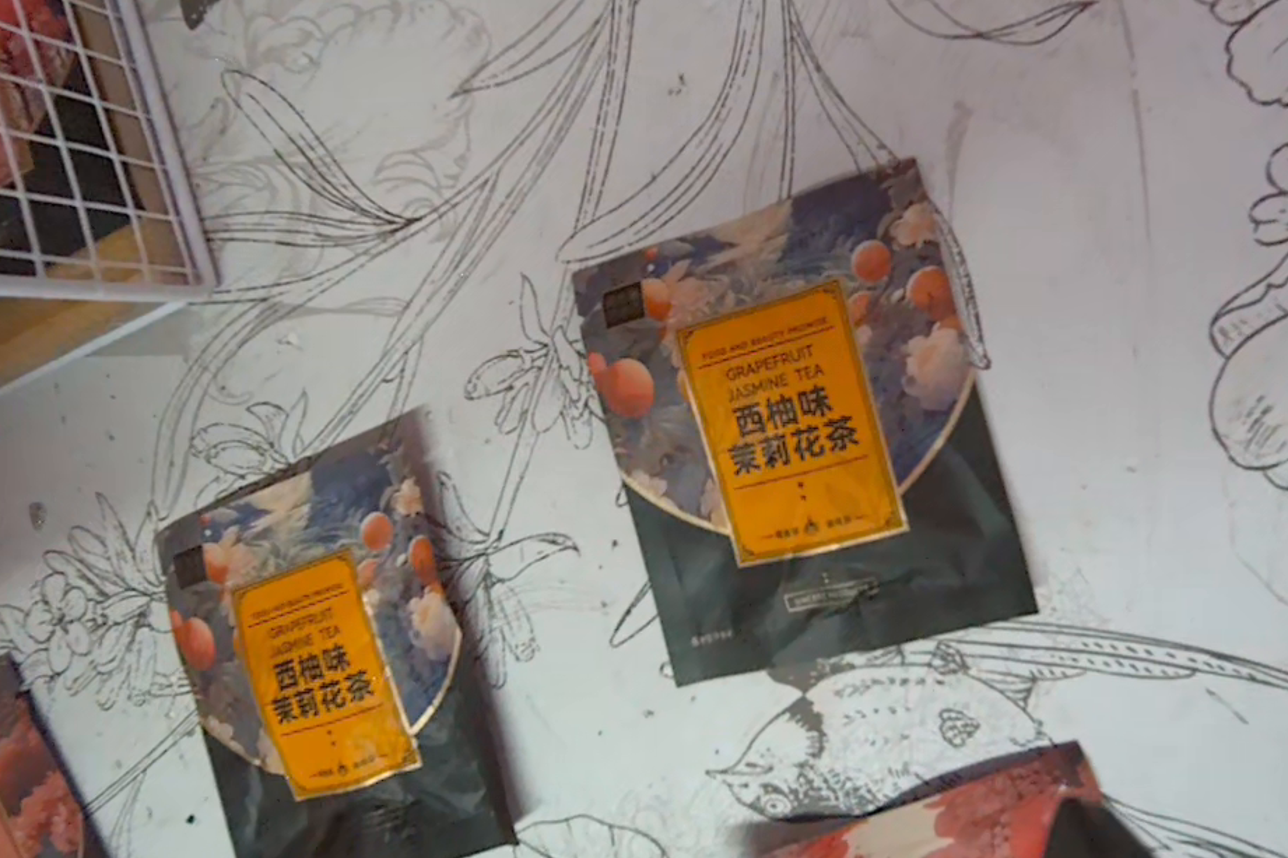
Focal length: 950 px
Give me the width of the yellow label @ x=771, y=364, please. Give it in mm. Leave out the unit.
37

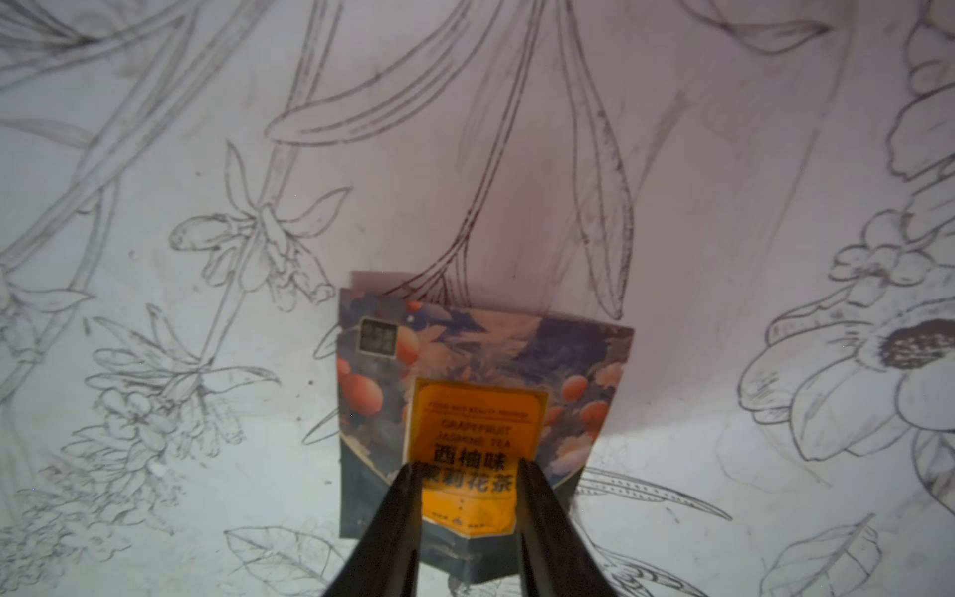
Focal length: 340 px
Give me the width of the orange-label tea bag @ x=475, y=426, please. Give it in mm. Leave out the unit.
31

